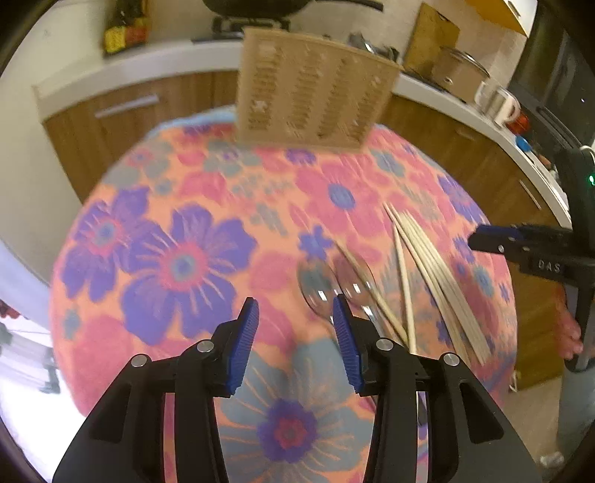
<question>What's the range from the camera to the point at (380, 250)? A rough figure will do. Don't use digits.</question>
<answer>Two hundred fourteen millimetres</answer>
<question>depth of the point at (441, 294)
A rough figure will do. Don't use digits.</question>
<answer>One hundred ninety-nine millimetres</answer>
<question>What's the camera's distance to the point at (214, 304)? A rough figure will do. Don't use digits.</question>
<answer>One hundred fifty-four millimetres</answer>
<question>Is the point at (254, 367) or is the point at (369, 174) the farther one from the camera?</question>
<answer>The point at (369, 174)</answer>
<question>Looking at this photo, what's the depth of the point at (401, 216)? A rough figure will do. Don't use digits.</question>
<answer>Two hundred forty-six millimetres</answer>
